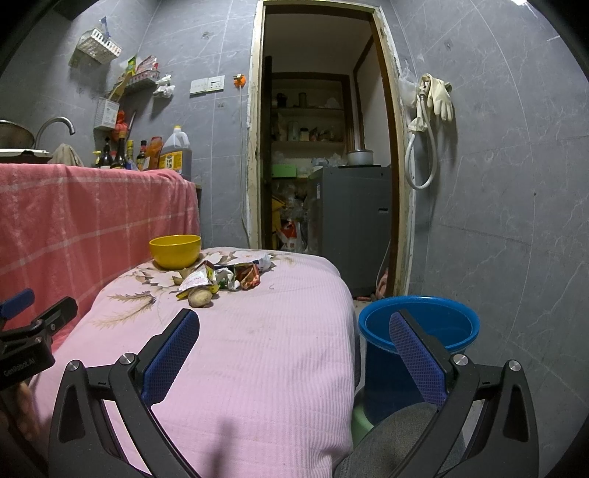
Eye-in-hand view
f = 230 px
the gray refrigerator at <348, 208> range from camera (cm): 132.0
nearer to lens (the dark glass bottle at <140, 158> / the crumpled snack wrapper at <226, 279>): crumpled snack wrapper
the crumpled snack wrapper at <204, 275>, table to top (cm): 3.8
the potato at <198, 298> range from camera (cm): 30.3
